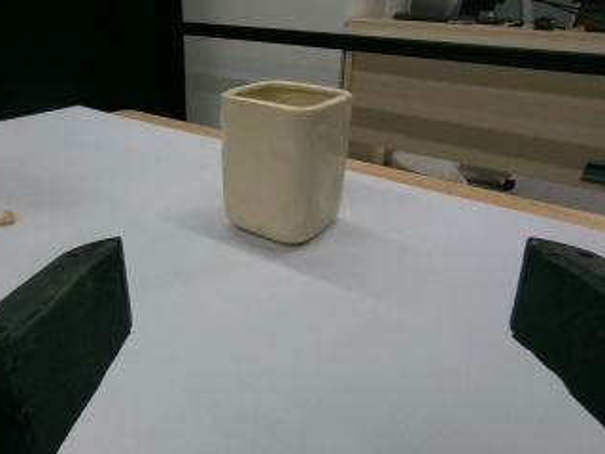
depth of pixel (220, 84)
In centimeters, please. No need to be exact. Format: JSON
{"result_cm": 173}

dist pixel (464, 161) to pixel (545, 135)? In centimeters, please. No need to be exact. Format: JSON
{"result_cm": 24}

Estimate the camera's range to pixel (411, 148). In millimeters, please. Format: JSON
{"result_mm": 1488}

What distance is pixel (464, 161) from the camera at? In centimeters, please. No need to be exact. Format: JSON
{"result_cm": 142}

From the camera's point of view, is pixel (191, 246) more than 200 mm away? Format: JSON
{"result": true}

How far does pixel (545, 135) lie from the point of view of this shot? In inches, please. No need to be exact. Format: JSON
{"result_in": 50}

